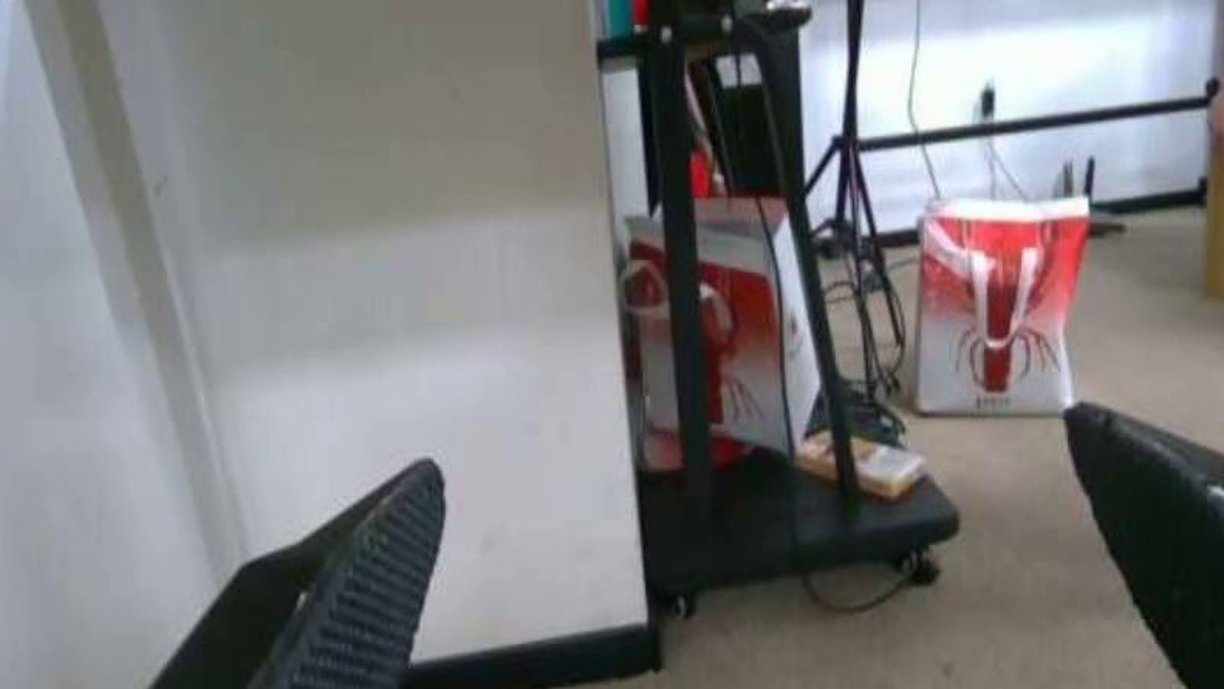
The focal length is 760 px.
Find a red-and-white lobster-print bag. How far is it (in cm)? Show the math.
Location: (998, 262)
Edges: (919, 302), (1068, 308)
Apparent size = sqrt((1068 - 919)^2 + (308 - 302)^2) = 149 px
Real size ≈ 26.0 cm
Distance from the camera = focal length * real size / apparent size = 760 * 26.0 / 149 = 132.6 cm
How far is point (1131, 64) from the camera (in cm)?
295.5
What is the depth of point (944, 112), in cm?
293.6
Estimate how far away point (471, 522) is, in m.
0.866
